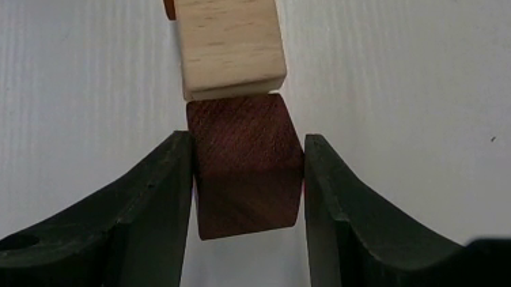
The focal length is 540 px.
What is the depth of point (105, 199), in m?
0.10
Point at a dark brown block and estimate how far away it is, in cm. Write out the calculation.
Pixel: (246, 142)
Edges: (241, 97), (255, 232)
Size in pixels = √((255 - 241)² + (232 - 97)²) = 136 px
Real size ≈ 3.9 cm
Depth = focal length × real size / size in pixels = 540 × 3.9 / 136 = 15.5 cm
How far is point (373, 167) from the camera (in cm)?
22.5
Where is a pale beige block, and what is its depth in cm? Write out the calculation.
Pixel: (227, 26)
Edges: (181, 48), (281, 35)
Size in pixels = √((281 - 181)² + (48 - 35)²) = 101 px
Real size ≈ 2.9 cm
Depth = focal length × real size / size in pixels = 540 × 2.9 / 101 = 15.5 cm
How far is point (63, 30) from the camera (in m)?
0.23
